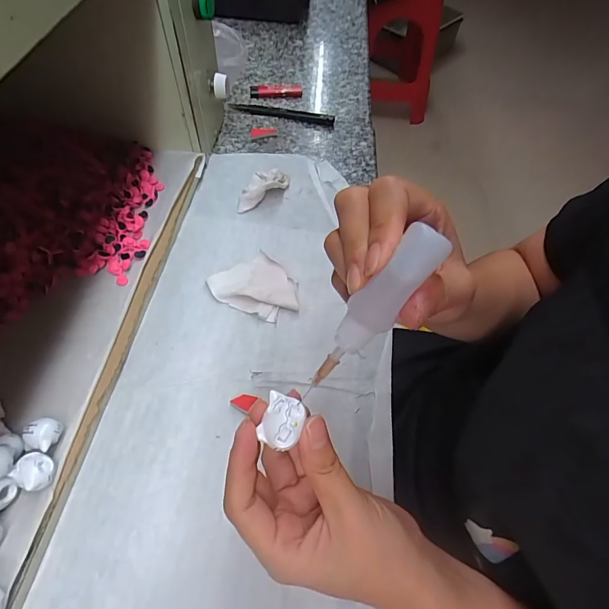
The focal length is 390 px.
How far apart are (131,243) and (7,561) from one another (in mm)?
260

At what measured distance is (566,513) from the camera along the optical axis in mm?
209

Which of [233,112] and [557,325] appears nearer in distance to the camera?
[557,325]

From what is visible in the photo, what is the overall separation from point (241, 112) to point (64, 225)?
12.44 inches

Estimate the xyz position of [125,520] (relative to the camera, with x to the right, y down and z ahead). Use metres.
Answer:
(-0.124, 0.149, 0.267)

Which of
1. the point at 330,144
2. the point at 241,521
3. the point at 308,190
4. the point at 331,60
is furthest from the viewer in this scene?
the point at 331,60

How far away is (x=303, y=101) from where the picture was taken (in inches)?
24.00

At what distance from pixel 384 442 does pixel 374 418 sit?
0.020 meters

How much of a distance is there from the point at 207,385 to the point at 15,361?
6.20 inches

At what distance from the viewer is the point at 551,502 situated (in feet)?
0.708

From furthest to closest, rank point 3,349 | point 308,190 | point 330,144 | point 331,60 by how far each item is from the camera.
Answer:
point 331,60
point 330,144
point 308,190
point 3,349

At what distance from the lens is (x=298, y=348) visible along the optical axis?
346mm

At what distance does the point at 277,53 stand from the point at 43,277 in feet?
1.942

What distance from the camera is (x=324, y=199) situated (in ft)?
1.531

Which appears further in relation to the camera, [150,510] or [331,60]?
[331,60]

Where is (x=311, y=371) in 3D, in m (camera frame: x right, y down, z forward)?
(0.006, 0.058, 0.333)

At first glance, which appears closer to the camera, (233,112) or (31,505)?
(31,505)

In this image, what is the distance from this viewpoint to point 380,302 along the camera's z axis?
16.5cm

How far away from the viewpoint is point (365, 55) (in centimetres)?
74.8

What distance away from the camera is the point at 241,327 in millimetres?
357

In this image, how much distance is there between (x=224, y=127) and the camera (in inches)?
21.24

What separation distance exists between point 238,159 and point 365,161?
16.9 cm

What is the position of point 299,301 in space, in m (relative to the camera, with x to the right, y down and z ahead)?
(-0.005, -0.003, 0.378)
